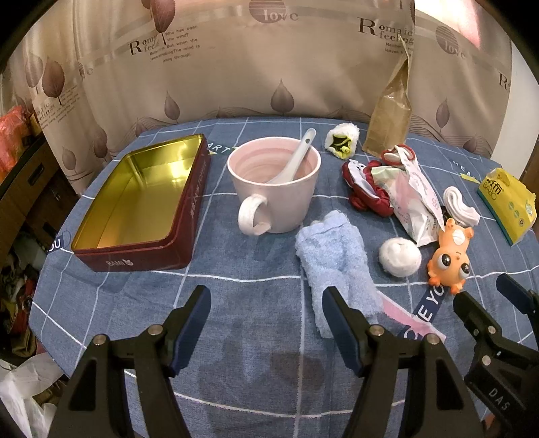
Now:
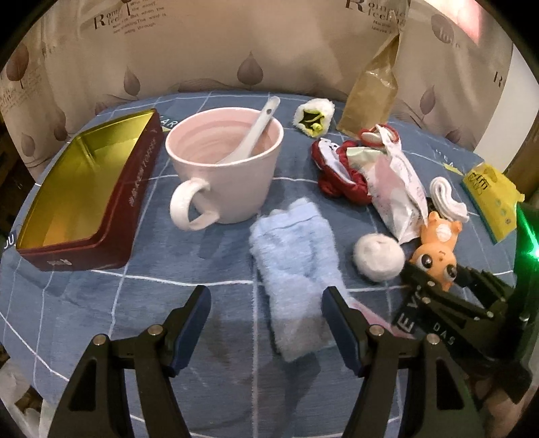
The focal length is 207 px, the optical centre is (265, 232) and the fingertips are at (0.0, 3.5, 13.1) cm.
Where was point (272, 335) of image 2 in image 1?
[314, 317]
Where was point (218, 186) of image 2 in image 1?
[272, 202]
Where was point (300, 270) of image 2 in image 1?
[334, 265]
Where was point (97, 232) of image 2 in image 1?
[168, 236]
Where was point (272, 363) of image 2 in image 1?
[315, 340]
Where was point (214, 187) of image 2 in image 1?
[270, 202]
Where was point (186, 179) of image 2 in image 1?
[248, 195]
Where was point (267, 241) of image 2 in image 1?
[308, 244]
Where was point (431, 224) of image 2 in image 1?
[448, 229]
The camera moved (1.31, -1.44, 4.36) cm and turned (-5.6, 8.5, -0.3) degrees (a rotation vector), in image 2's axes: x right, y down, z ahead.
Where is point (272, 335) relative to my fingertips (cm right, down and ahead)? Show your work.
Match in image 1: (314, 317)
Lens distortion: small
Without the rotation = (314, 317) rotated by (5.6, -8.5, 0.3) degrees = (281, 293)
Shift in y = 293 - 335 = -42 px
Pixels from centre = 293 - 232 = 61 px
Depth = (focal length · move down - pixels from centre · move ahead) / shift = (207 · (-1.44) - 61 · 4.36) / (-42) = (-298.08 - 265.96) / (-42) = -564.04 / (-42) = 13.4 cm
Right of the camera ≈ 0.5 cm
Down from the camera ≈ 7.3 cm
Offset = (right, down, depth) - fingertips = (0.5, 7.3, 13.4) - (0.0, 3.5, 13.1) = (0.5, 3.8, 0.3) cm
Would closing now pinch that exact spot? no
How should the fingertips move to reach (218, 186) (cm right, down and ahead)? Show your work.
Match in image 1: (272, 202)
Lens distortion: too large to triangulate
Depth ≈ 14.3 cm
Right of the camera ≈ -3.4 cm
Down from the camera ≈ -3.3 cm
Offset = (right, down, depth) - fingertips = (-3.4, -3.3, 14.3) - (0.0, 3.5, 13.1) = (-3.4, -6.8, 1.2) cm
Would closing now pinch that exact spot? no
